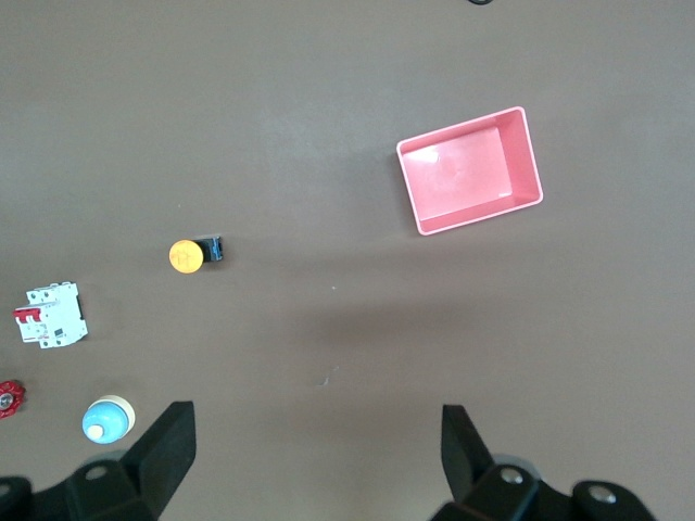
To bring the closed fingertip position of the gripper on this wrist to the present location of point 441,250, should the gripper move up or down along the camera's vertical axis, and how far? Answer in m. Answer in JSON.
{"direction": "up", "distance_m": 0.076}

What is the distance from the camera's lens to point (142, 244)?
0.561 m

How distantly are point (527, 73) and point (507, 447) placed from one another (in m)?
0.508

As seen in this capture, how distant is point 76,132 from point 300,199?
30.1cm

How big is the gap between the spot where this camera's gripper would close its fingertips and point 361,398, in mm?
450

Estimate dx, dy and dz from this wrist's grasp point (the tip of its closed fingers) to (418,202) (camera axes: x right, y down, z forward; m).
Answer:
(0.099, -0.137, 0.377)

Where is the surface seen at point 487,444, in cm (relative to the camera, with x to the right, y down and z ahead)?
(19.7, 26.2, 60.0)

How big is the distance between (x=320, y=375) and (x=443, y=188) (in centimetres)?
30.3

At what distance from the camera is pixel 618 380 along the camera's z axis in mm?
579

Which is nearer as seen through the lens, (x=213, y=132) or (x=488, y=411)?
(x=213, y=132)

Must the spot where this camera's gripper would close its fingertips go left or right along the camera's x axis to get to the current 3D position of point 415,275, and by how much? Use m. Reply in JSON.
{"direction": "right", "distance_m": 0.097}

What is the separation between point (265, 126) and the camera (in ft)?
1.743

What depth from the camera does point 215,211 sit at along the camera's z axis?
1.808ft

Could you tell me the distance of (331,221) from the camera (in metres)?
0.551

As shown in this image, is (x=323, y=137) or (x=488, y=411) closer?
(x=323, y=137)

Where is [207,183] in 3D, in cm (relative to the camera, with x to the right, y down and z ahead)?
(-18.5, -10.2, 54.5)

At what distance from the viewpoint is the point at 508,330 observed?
57.1 cm

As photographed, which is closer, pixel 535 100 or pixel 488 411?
pixel 535 100

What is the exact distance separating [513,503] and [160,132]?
567 millimetres

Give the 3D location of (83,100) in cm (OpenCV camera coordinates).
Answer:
(-34.0, -20.6, 53.0)

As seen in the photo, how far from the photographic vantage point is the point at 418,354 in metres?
0.580

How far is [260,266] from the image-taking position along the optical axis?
0.563 meters

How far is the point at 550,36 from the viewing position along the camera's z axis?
0.505 metres

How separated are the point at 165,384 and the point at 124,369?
0.203 feet

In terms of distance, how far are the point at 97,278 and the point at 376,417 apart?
43.2 cm
